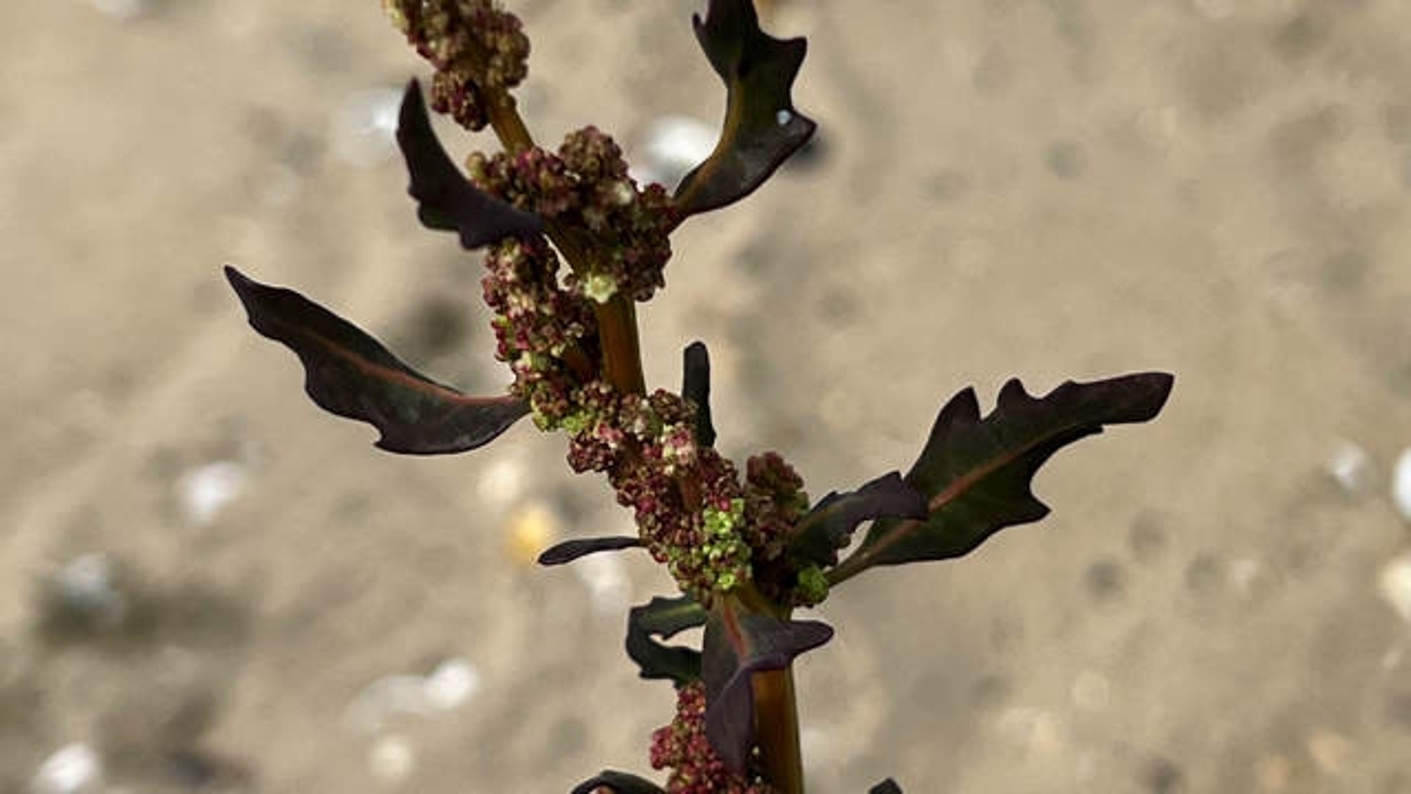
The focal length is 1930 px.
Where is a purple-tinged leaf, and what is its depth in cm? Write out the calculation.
Pixel: (997, 466)
Edges: (834, 576), (1165, 373)
Span in pixels = √((1165 − 834)² + (576 − 373)²) = 388 px
Physical span ≈ 3.4 cm
Depth = focal length × physical span ÷ span in pixels = 1930 × 3.4 ÷ 388 = 16.9 cm
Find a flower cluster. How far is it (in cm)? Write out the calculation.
Pixel: (589, 208)
Edges: (477, 153), (664, 265)
Span in pixels = √((664 − 477)² + (265 − 153)²) = 218 px
Physical span ≈ 1.6 cm
Depth = focal length × physical span ÷ span in pixels = 1930 × 1.6 ÷ 218 = 14.2 cm
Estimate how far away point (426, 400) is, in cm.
15.5
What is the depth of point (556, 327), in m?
0.142
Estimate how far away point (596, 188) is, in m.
0.138
